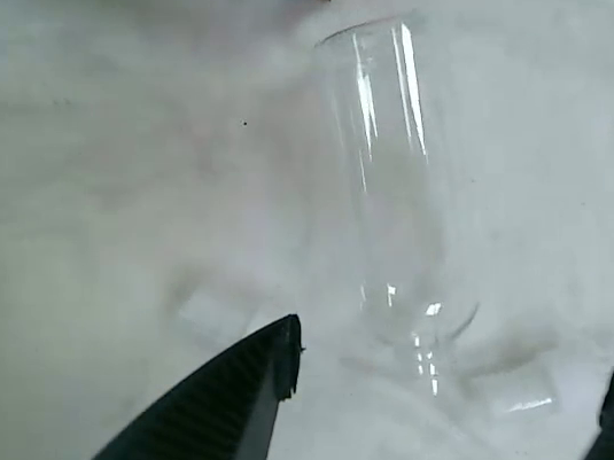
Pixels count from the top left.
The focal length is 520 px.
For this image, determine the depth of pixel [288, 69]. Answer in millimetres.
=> 185
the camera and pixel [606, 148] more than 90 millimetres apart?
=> Yes.
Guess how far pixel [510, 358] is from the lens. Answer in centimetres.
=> 18.7
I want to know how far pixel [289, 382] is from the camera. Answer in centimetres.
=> 12.4
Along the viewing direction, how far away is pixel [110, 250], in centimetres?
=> 19.3
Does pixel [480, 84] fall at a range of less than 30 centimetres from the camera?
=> Yes.
